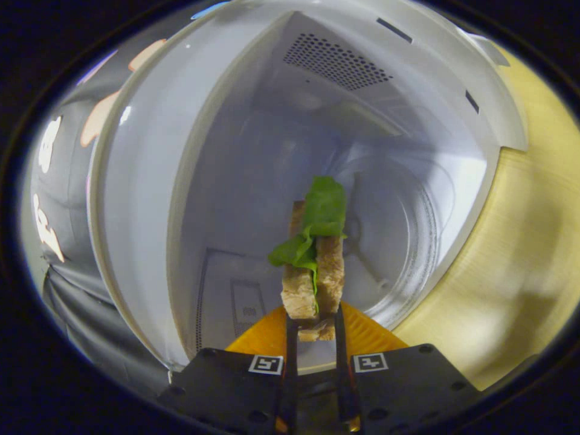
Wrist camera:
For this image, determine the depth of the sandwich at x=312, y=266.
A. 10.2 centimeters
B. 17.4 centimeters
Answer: A
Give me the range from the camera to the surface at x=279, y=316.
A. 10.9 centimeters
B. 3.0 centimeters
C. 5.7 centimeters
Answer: A
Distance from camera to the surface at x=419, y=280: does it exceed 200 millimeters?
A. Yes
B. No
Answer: B
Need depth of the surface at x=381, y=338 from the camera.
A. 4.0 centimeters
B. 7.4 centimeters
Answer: B
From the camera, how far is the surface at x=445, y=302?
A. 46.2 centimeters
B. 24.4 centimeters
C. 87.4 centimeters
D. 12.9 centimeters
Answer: D
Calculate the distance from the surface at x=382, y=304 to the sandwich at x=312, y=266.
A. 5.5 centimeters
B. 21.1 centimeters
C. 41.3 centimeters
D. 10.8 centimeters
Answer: D
